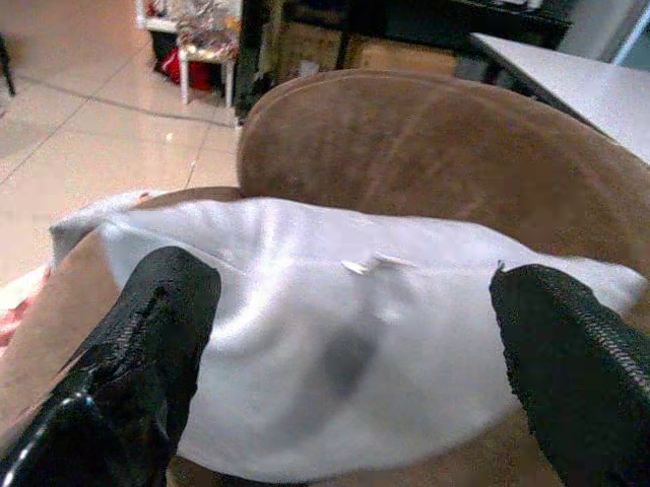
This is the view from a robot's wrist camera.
> Determine whether the spot at pixel (511, 96) is located at a distance greater than 40 centimeters from the camera. Yes or no?
Yes
> For this image, determine the depth of the spot at pixel (140, 194). [centimetres] No need to be exact. Tell me briefly.
Roughly 88 centimeters.
> Quick check: how far is the spot at pixel (511, 96) from the spot at pixel (559, 125) (centimetres)? No need to be exact. Tell me briefly.
Around 10 centimeters.
> Order the spot at pixel (597, 186) and the spot at pixel (520, 164) by distance to the camera: which is closest? Tell me briefly.
Looks like the spot at pixel (597, 186).
> Estimate how far from the lens the spot at pixel (559, 125) is. [centimetres] No need to be exact. Tell me briefly.
Depth: 53 centimeters.
> Of the spot at pixel (514, 270) and the spot at pixel (574, 238), is the latter farther from the camera? Yes or no?
Yes
> I'm wondering how far the spot at pixel (514, 270) is from the spot at pixel (140, 194). [centimetres] No need to be exact. Tell me briefly.
Just about 91 centimeters.
